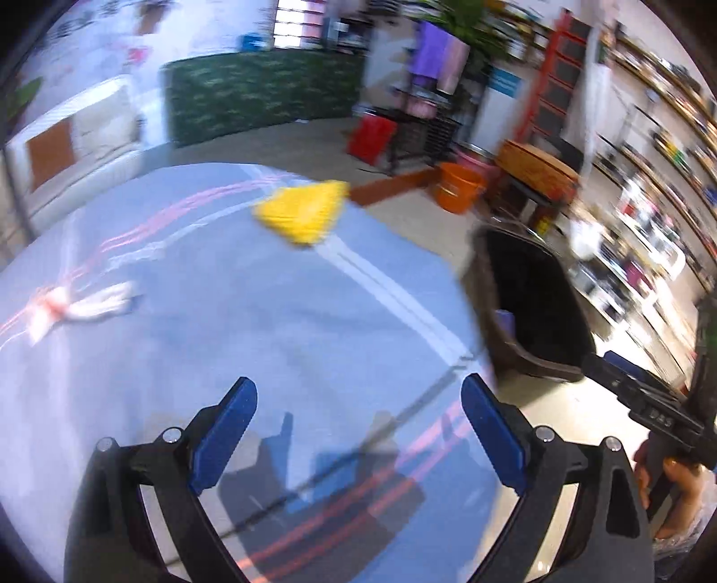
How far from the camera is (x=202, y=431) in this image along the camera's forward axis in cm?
6.8

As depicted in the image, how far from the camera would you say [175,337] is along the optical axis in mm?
176

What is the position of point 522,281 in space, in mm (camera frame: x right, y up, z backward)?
(333, 44, -493)

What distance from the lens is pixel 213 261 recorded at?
0.232 m

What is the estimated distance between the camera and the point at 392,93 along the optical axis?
1.328 m

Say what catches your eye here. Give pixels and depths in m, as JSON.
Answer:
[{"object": "dark trash bin", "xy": [533, 301], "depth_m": 0.478}, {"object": "desk", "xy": [224, 337], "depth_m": 0.184}, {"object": "yellow wrapper", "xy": [305, 215], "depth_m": 0.262}]

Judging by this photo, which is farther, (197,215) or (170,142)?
(170,142)

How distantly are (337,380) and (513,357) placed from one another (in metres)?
0.209

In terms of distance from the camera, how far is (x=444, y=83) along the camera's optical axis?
1.151 m

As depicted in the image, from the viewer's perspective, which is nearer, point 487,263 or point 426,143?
point 487,263

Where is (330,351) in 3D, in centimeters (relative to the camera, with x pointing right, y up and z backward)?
(-2.1, -3.4, -18.7)

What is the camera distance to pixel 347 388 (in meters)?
0.171

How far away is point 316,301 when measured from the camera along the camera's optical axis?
8.46 inches

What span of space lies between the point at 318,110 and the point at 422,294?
264.5 cm

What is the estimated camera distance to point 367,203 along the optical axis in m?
1.483

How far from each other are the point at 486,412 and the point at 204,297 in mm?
217

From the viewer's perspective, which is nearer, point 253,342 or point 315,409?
point 315,409

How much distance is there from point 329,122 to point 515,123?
163.8 cm
